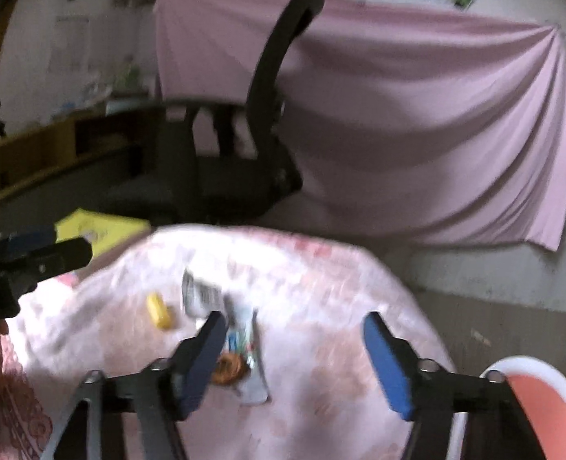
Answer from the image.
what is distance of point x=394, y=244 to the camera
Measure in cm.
About 98.5 centimetres
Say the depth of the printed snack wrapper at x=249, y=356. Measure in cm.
About 15.9 centimetres
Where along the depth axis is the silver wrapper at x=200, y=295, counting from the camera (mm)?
About 181 millimetres
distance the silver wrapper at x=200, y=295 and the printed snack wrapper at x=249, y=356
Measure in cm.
About 6.0 centimetres
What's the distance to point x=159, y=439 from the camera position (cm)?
About 3.8 centimetres
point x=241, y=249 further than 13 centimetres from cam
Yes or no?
Yes
